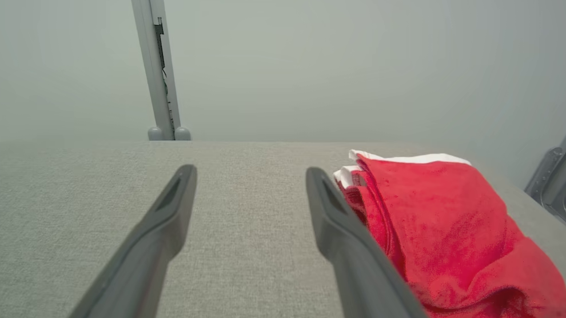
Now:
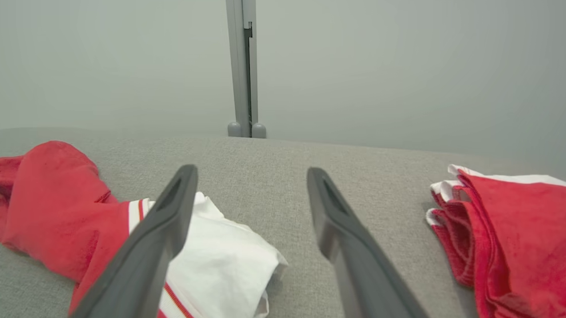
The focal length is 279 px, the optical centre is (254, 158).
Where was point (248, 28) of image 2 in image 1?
[159, 24]
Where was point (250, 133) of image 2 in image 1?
[173, 138]
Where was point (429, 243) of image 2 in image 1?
hidden
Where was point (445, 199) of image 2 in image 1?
[345, 186]
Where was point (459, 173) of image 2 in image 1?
[358, 158]
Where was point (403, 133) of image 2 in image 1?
[326, 128]
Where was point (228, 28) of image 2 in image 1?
[136, 25]
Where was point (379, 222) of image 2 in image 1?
[283, 218]
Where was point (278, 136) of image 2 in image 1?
[199, 138]
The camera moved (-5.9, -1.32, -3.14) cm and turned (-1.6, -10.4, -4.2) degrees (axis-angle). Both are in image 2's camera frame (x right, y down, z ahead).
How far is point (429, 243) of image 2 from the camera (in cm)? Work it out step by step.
Match in image 1: hidden, so can't triangulate
Estimated depth: about 26.2 cm
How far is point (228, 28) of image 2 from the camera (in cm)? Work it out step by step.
Match in image 1: (136, 25)
Lens distortion: small
With the camera's turn undone = (136, 25) rotated by (1.6, 10.4, 4.2) degrees = (200, 17)
Parallax in x = 200 - 228 = -28 px
Pixels from centre = 200 - 254 = -54 px
Depth = (focal length * move right - pixels from centre * move ahead) / parallax = (279 * (-5.9) - (-54) * (-3.14)) / (-28) = (-1646.1 - 169.56) / (-28) = -1815.66 / (-28) = 64.8 cm
